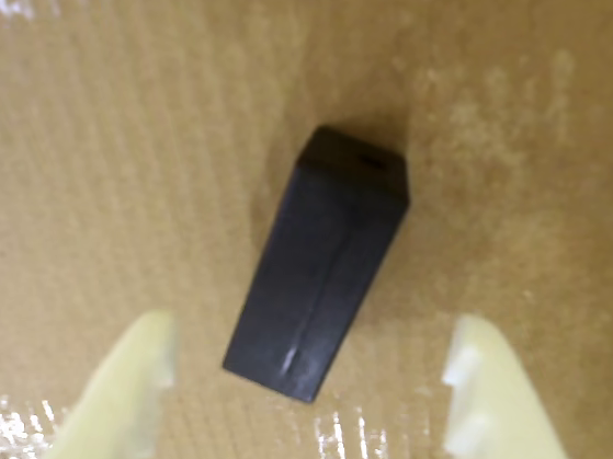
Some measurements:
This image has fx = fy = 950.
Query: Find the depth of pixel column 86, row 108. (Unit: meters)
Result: 0.136
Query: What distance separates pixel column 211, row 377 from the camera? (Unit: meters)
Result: 0.157
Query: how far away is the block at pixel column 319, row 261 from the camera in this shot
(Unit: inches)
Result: 4.8
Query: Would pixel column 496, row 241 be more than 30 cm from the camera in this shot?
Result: No.
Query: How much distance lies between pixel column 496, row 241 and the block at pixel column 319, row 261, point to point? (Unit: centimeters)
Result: 3.0
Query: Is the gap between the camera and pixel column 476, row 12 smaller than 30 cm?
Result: Yes.
